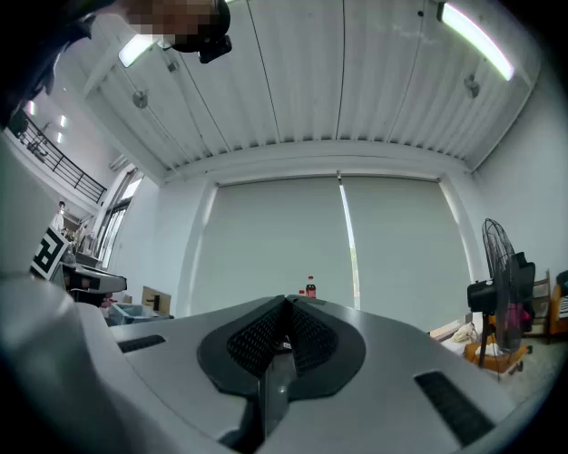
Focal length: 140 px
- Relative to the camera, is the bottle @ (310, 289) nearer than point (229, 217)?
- Yes
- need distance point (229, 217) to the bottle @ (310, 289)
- About 129cm, straight-line.
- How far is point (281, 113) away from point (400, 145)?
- 162cm or so.
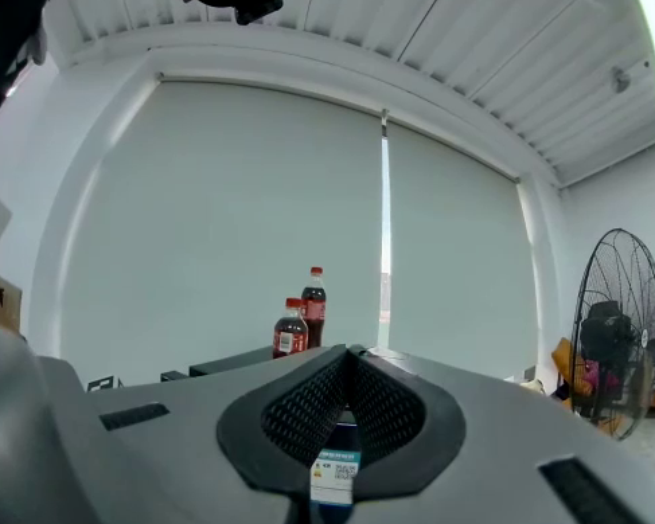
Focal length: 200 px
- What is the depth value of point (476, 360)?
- 108cm from the camera.
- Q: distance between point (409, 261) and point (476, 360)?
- It comes to 86cm.
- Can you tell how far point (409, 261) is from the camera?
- Maybe 108cm.
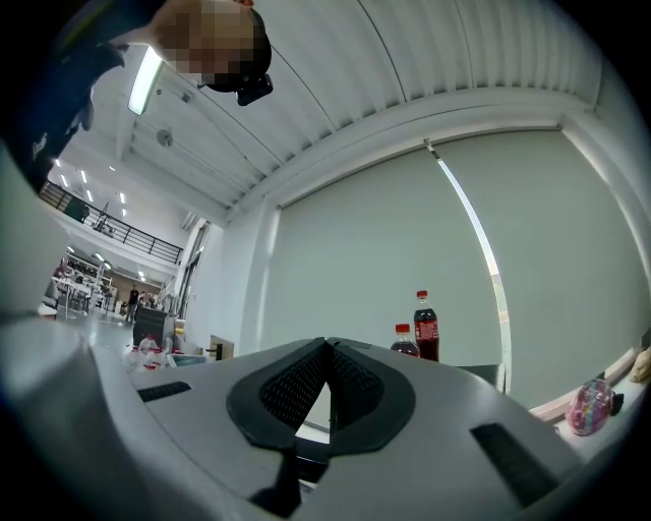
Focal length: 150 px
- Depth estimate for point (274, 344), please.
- 114cm, roughly.
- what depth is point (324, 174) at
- It's roughly 140cm from the lens.
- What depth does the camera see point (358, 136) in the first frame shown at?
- Depth: 141cm.
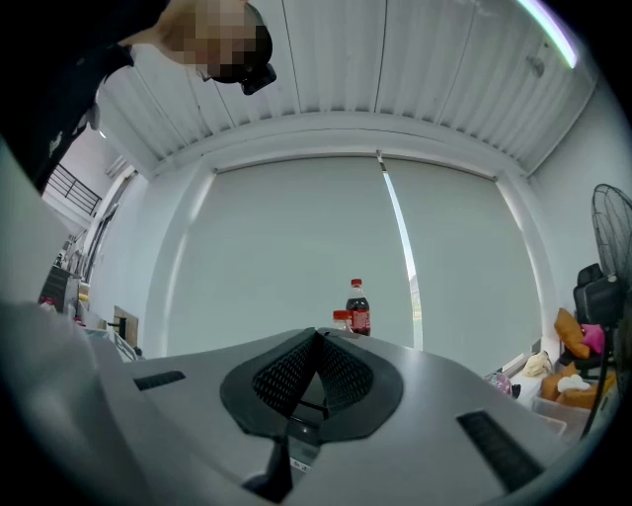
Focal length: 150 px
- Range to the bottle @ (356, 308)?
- 34cm from the camera.
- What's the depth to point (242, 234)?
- The depth is 99cm.
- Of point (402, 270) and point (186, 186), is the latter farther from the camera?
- Yes
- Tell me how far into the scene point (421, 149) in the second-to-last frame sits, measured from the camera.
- Roughly 101cm.
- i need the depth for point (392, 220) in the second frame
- Somewhere near 110cm.
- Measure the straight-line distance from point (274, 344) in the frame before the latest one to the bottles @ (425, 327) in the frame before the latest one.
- Looks like 118cm.
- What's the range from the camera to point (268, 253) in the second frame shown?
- That's 92cm.
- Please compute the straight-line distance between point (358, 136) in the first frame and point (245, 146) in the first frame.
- ~147cm
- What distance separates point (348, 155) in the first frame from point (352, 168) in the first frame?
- I'd say 17cm.
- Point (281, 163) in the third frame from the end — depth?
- 101cm.
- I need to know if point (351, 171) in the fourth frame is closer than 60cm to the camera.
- No
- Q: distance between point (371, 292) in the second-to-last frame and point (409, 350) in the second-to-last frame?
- 65cm
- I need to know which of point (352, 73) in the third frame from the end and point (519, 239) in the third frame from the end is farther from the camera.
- I'd go with point (519, 239) in the third frame from the end.
